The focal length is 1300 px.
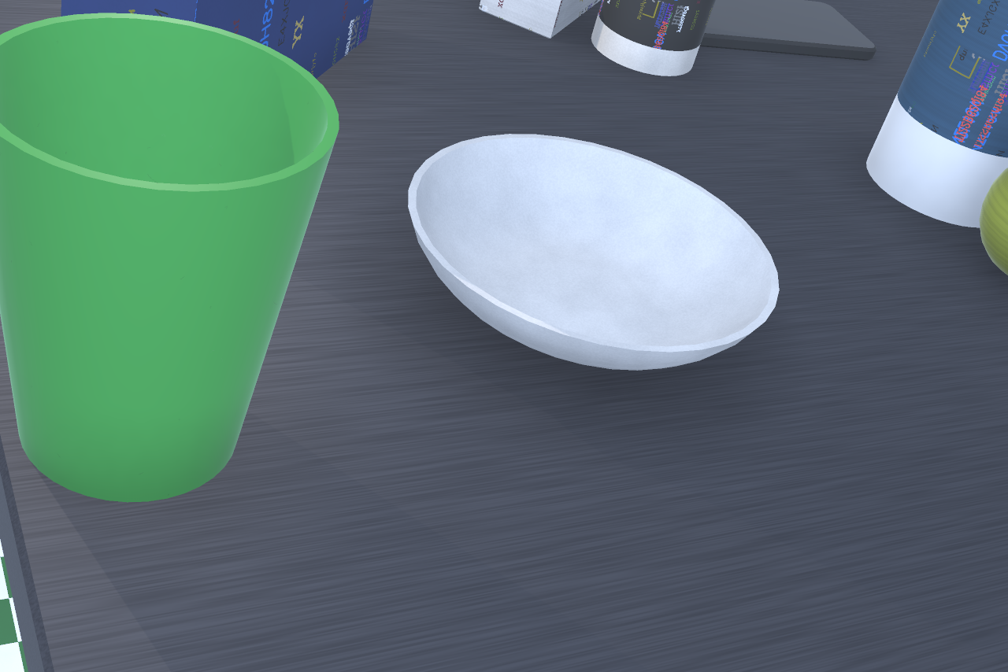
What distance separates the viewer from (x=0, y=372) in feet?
1.314

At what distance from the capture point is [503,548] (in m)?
0.391

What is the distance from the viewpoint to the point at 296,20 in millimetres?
553

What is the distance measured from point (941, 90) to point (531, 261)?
0.781 ft

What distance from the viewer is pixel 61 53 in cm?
35.2

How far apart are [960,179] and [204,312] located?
0.429 meters

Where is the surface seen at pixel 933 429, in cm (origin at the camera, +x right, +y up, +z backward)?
(16.4, -3.6, -49.6)

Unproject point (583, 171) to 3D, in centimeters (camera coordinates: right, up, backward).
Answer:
(3.4, 6.9, -54.4)

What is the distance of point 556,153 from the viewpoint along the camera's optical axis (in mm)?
541

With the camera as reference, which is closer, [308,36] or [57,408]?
[57,408]

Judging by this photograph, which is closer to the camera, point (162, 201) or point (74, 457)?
point (162, 201)

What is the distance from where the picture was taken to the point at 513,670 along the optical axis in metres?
0.355

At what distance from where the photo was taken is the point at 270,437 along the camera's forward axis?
40.6 cm

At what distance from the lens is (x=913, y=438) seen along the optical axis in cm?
48.7

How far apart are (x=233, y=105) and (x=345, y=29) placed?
0.257 m

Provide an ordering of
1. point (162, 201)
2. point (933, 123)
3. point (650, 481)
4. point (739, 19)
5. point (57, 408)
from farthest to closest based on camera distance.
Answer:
1. point (739, 19)
2. point (933, 123)
3. point (650, 481)
4. point (57, 408)
5. point (162, 201)

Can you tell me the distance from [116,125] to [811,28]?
0.533 m
